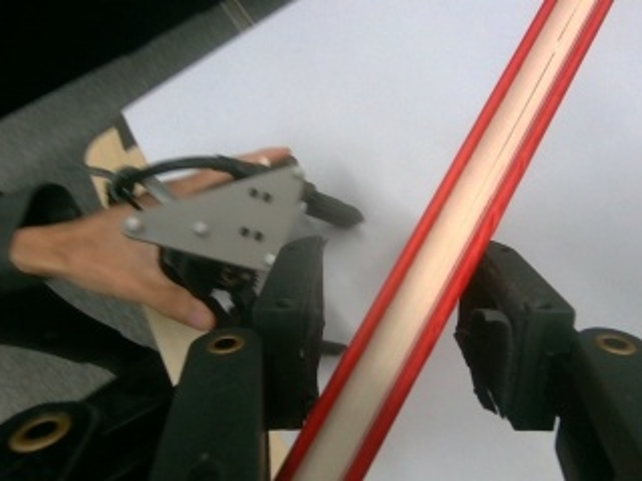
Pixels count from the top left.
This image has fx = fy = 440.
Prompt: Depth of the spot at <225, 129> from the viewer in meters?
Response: 0.404 m

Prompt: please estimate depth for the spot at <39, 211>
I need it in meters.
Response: 0.293 m

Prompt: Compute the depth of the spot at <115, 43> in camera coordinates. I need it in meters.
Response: 1.301 m

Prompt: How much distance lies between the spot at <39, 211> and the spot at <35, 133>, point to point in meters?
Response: 1.331 m

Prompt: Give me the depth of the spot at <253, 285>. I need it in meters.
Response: 0.264 m

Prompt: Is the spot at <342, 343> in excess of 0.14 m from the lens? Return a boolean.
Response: true

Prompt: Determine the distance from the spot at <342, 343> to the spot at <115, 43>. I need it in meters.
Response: 1.333 m

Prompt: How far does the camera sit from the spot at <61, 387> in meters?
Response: 1.117 m

